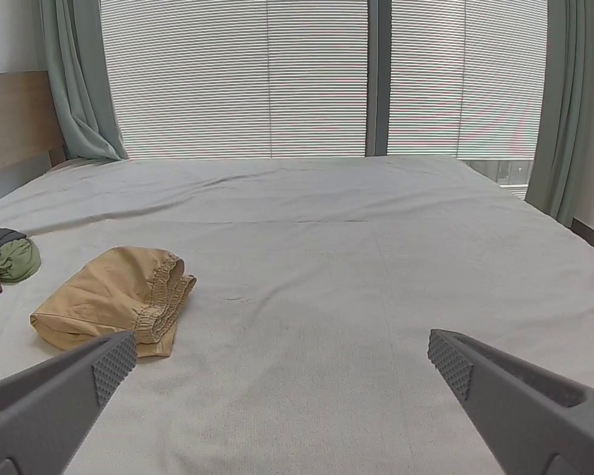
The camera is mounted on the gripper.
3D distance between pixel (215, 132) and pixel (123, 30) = 0.691 meters
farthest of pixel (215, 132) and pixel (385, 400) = pixel (215, 132)
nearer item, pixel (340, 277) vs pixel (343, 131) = pixel (340, 277)
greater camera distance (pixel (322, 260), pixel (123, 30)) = pixel (123, 30)
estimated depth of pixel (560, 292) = 0.518 meters
